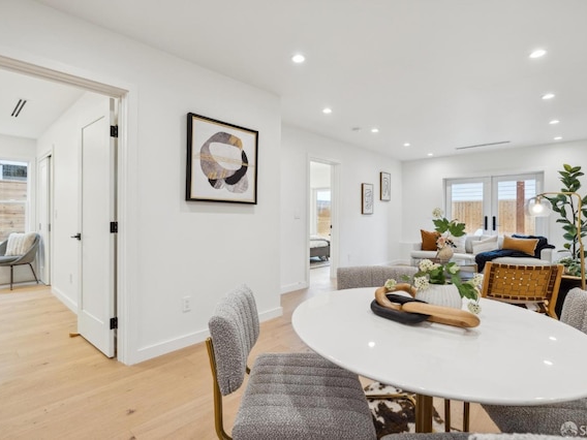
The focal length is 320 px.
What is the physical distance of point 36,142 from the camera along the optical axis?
17.6 ft

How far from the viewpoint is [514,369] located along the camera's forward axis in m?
0.86

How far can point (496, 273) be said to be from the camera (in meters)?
2.81

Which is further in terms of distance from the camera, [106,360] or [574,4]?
[106,360]

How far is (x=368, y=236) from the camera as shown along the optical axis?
6428mm

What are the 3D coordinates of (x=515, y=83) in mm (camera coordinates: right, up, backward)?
(2139, 1320, -3066)

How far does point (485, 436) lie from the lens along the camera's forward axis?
53 centimetres

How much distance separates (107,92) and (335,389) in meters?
2.46

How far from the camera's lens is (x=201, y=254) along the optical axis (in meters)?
2.82

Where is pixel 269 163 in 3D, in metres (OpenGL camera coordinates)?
(-0.25, 0.59, -3.39)

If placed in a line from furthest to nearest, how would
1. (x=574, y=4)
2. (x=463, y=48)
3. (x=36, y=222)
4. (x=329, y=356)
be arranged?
(x=36, y=222), (x=463, y=48), (x=574, y=4), (x=329, y=356)

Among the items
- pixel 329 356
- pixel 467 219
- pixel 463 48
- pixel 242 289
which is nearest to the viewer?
pixel 329 356

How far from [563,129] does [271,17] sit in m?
4.93

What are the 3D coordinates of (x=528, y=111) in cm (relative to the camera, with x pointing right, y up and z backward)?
(287, 133, -387)

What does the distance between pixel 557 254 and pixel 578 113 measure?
104 inches

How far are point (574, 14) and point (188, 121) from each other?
9.13 feet

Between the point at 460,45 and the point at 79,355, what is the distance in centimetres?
380

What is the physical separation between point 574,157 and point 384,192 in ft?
10.6

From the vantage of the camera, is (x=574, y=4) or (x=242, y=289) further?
(x=574, y=4)

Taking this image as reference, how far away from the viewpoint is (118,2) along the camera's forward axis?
6.53 feet

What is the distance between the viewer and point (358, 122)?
4499 millimetres

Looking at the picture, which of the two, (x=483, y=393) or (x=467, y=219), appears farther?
(x=467, y=219)

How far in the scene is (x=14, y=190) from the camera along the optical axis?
212 inches
